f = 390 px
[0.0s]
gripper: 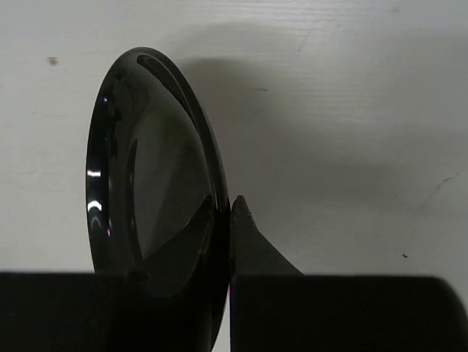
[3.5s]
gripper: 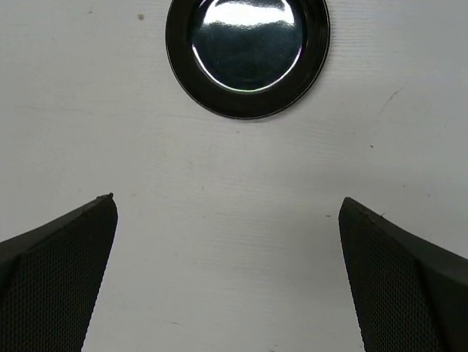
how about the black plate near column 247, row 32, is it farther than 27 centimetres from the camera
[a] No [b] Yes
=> b
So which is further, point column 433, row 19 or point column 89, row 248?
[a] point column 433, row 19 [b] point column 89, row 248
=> a
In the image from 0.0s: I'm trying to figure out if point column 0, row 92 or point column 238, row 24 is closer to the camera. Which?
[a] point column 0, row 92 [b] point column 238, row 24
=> b
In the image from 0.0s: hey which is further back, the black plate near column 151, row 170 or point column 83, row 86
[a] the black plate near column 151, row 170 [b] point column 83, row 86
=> b
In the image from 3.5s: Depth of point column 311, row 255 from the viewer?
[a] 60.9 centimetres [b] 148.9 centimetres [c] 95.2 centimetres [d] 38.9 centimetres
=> d
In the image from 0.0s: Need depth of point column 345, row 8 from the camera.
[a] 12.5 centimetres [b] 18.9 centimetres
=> b
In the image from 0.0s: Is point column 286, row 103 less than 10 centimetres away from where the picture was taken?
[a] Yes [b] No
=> b
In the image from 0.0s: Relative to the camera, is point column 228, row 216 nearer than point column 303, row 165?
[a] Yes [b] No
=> a
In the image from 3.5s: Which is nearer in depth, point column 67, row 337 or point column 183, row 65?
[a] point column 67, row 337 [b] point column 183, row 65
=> a
